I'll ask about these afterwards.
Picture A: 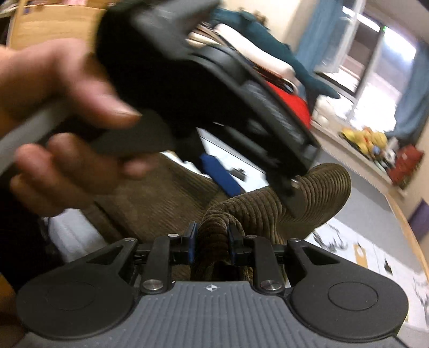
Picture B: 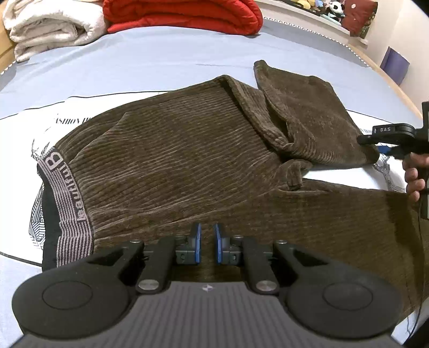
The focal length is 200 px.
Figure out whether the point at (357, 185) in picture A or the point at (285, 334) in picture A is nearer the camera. point at (285, 334) in picture A
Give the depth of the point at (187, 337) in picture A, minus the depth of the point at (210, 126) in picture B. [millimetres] -244
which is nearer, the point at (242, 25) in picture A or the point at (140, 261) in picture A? point at (140, 261) in picture A
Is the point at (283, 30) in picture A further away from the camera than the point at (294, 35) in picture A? no
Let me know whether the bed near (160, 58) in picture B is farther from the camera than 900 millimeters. no
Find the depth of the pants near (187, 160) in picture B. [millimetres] 242
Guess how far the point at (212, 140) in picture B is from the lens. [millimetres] 265
